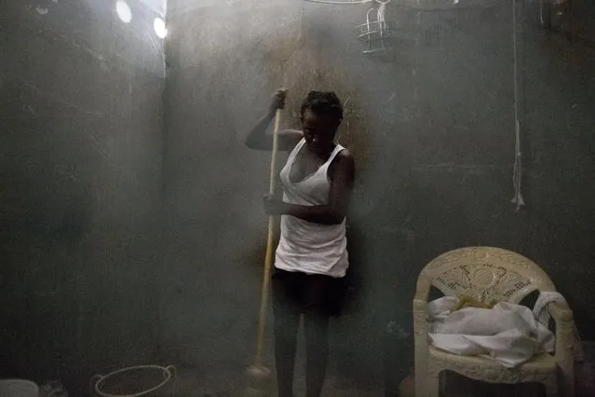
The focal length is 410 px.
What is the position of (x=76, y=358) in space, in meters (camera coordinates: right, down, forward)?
(-1.23, 0.89, 2.30)

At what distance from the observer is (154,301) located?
9.91ft

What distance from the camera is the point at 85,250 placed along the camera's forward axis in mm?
2361

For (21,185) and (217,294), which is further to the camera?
(217,294)

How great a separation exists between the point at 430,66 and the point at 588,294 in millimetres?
1605

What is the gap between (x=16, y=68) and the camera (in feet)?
6.25

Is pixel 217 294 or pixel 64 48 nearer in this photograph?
pixel 64 48

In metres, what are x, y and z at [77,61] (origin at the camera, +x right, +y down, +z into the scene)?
(-1.21, -0.76, 2.28)

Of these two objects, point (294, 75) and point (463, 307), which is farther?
point (294, 75)

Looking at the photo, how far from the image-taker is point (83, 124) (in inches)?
91.5

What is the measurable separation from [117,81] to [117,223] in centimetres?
90

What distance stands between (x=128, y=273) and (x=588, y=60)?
307 centimetres

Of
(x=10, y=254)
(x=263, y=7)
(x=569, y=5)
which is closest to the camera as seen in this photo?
(x=10, y=254)

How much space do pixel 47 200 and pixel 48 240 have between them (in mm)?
207

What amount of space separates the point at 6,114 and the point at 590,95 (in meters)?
3.01

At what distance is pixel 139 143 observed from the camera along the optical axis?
9.29ft

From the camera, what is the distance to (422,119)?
2.61 metres

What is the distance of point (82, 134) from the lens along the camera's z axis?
7.61 feet

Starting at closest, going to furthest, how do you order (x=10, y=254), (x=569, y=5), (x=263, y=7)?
(x=10, y=254) < (x=569, y=5) < (x=263, y=7)

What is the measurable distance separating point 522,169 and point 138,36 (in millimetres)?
2602

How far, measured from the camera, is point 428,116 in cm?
260

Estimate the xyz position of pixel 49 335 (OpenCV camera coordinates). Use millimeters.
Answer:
(-1275, 702, 2129)

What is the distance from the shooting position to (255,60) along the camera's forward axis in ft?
9.50
